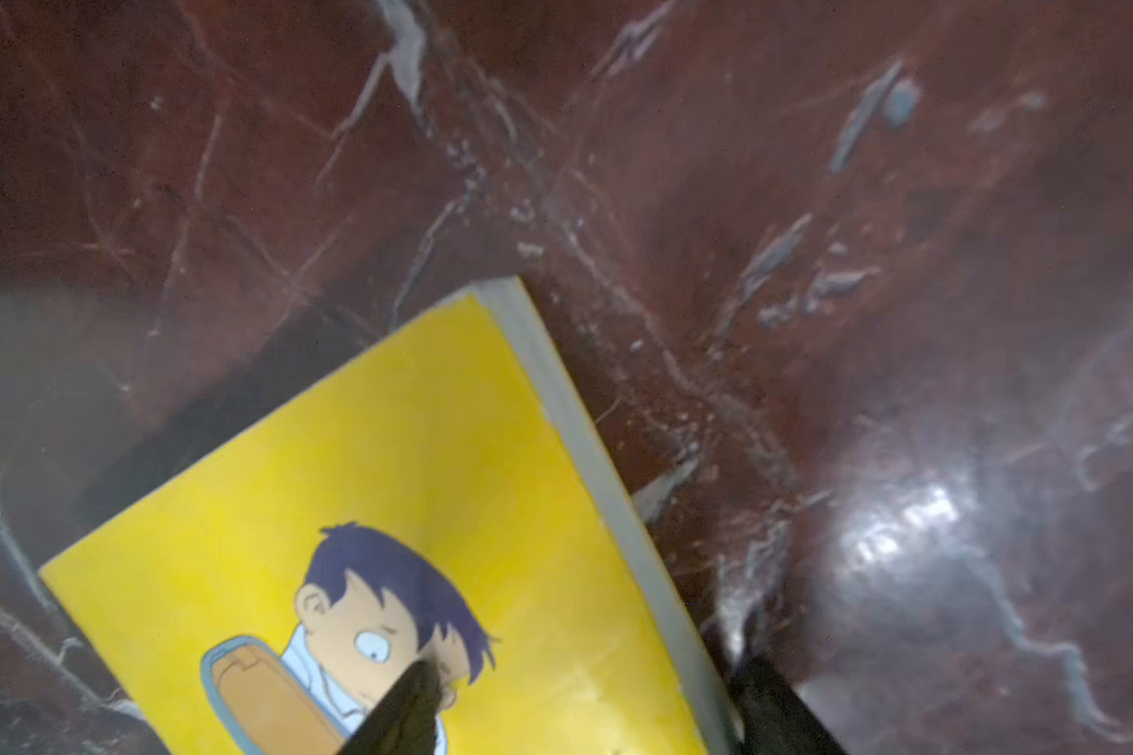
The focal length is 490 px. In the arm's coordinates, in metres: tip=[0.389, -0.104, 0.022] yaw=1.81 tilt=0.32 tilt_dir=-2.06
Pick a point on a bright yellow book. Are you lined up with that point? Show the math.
Bright yellow book: at (415, 518)
Going straight down, the gripper lands at: (586, 685)
Gap right in the picture ≈ -0.030 m
Gap up in the picture ≈ 0.034 m
Picture right, in the arm's axes = (cos(yaw), sin(yaw)) = (cos(1.81), sin(1.81)) = (-0.237, 0.972)
Picture up, in the arm's axes = (-sin(yaw), cos(yaw)) = (-0.972, -0.237)
Move = gap right × picture right + gap up × picture up = -0.030 × (-0.237, 0.972) + 0.034 × (-0.972, -0.237) = (-0.026, -0.037) m
New position = tip + move = (0.389, -0.104) + (-0.026, -0.037) = (0.363, -0.141) m
Length of the move = √((-0.026)² + (-0.037)²) = 0.045 m
Lined up (within 0.02 m)? 0.045 ≥ 0.02, so no
